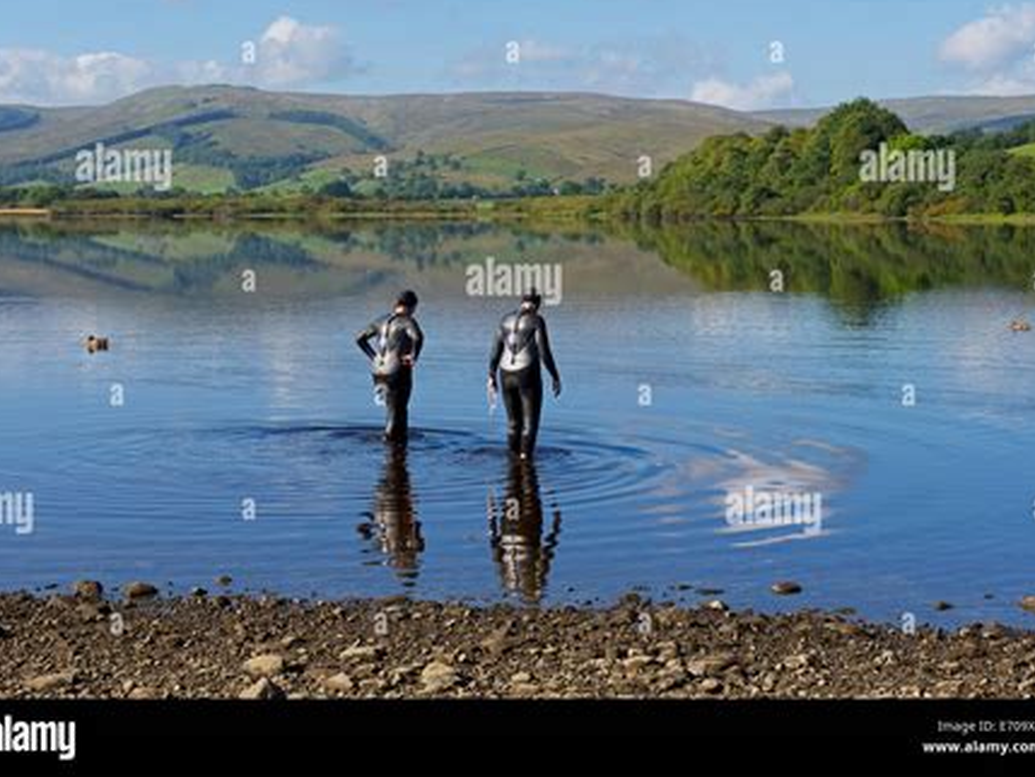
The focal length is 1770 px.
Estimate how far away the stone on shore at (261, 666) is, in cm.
1579.7
